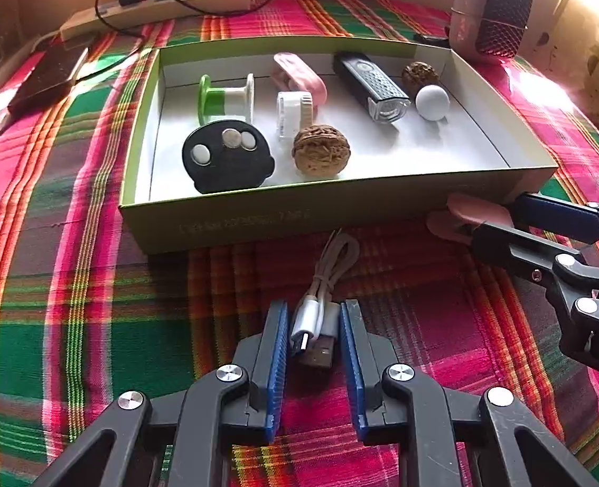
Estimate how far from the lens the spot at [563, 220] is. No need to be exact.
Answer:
That's 13 cm.
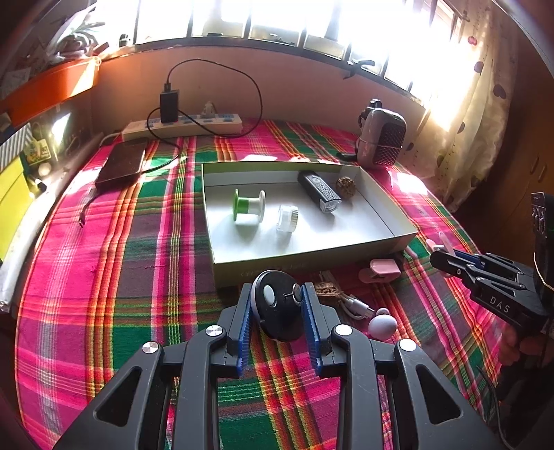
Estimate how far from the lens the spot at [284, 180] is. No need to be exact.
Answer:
That's 29 cm.
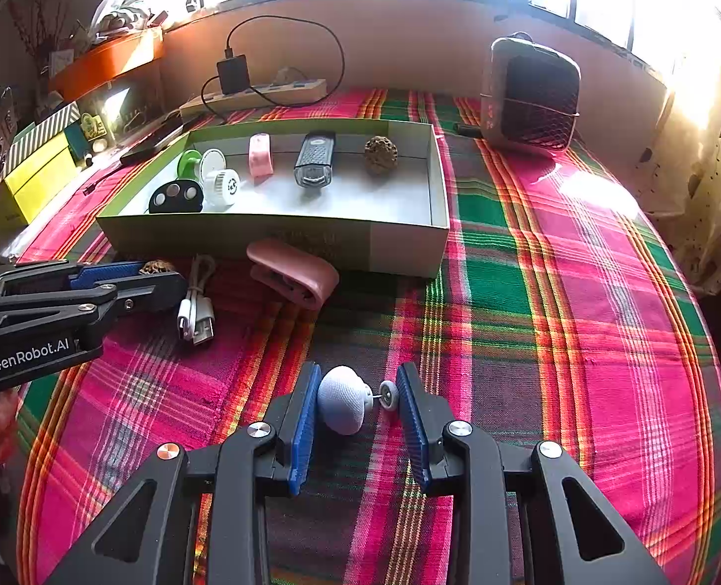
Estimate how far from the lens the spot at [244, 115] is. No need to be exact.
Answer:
That's 38 cm.
